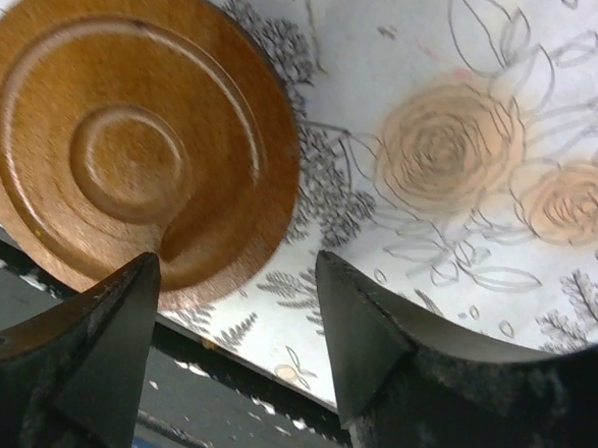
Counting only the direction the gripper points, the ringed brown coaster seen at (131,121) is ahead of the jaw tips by 1.1 in.
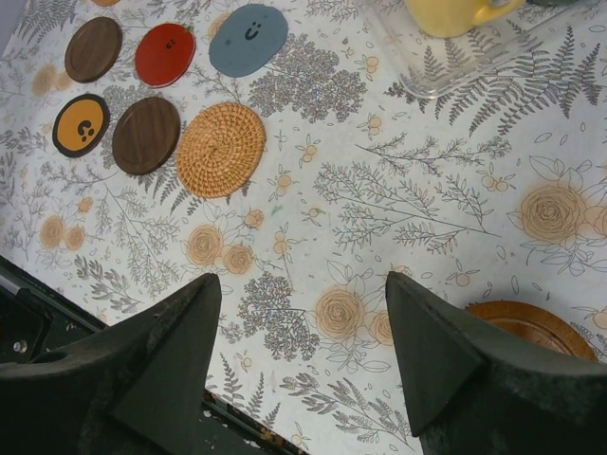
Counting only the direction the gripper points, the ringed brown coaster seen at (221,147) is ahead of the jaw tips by 9.4 in.
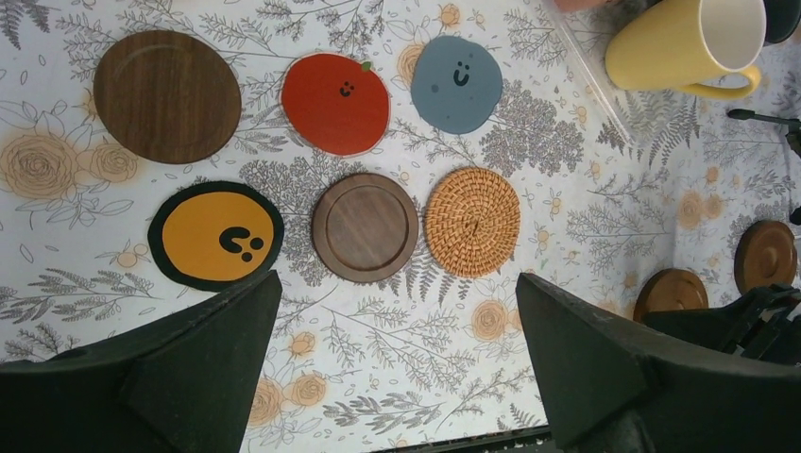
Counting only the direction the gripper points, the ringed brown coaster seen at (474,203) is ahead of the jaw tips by 6.8 in.
